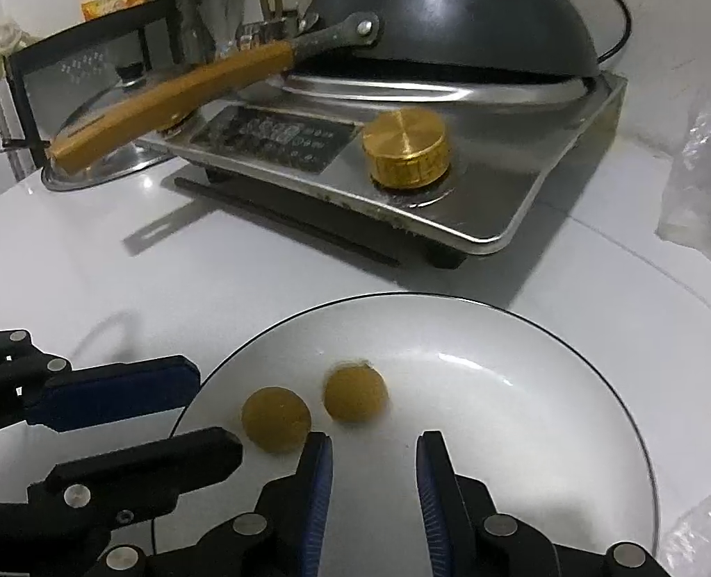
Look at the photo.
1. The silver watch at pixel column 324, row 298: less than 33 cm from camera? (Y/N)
I don't see the silver watch anywhere in the frame.
